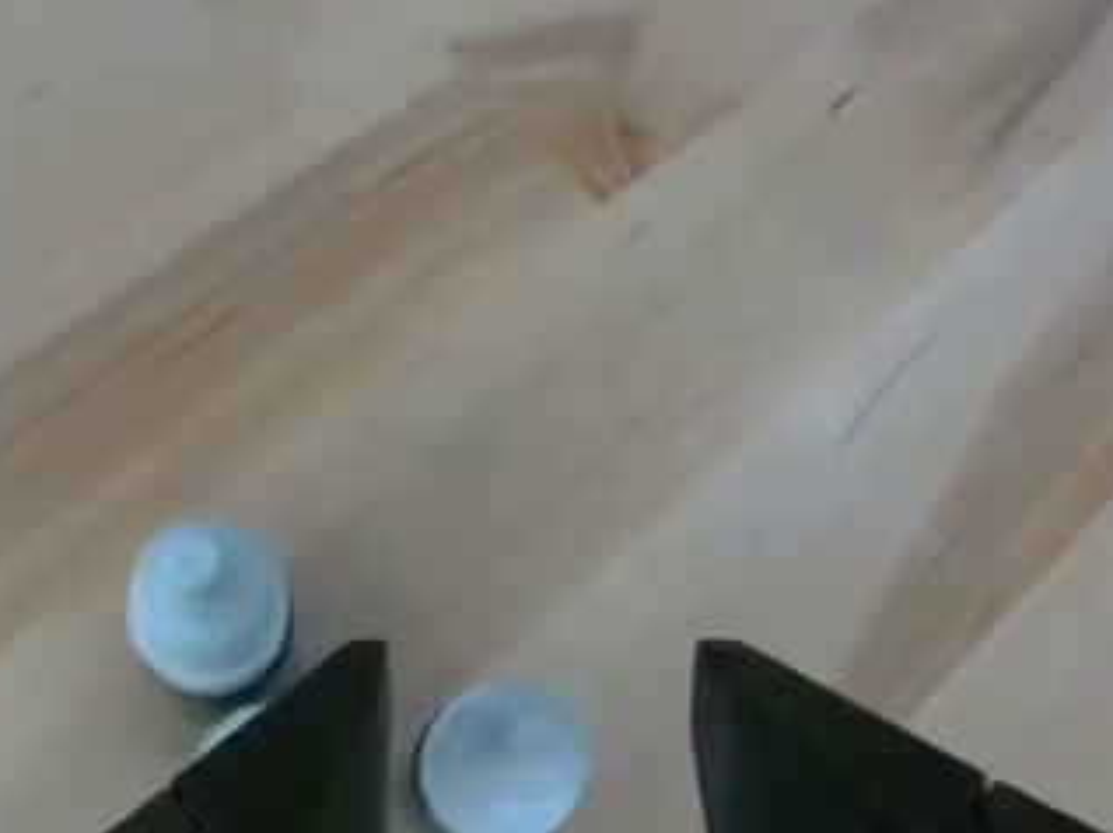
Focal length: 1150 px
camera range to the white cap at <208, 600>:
0.11 metres.
